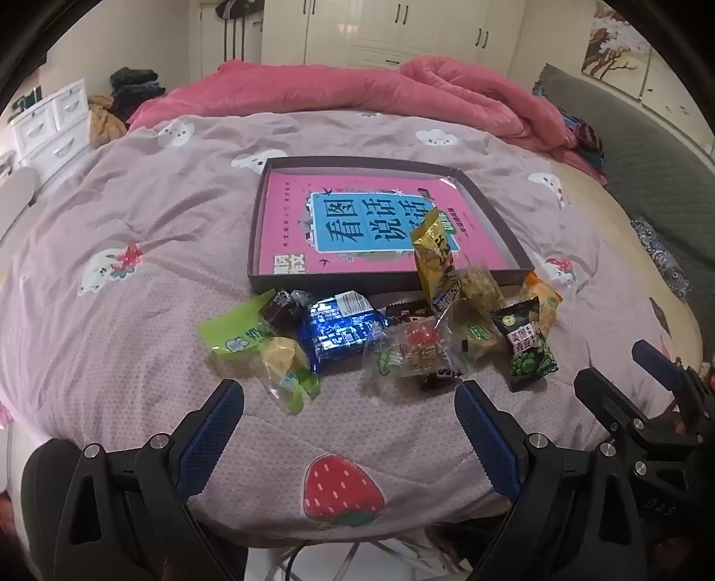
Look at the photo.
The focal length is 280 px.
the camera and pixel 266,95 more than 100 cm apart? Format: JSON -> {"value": false}
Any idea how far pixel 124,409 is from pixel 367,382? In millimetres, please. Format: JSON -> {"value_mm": 205}
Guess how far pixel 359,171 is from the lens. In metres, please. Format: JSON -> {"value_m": 0.374}
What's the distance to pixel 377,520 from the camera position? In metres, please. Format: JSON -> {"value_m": 0.165}
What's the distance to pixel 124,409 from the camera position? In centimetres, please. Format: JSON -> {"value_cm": 15.6}
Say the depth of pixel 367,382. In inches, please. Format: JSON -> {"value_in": 8.0}
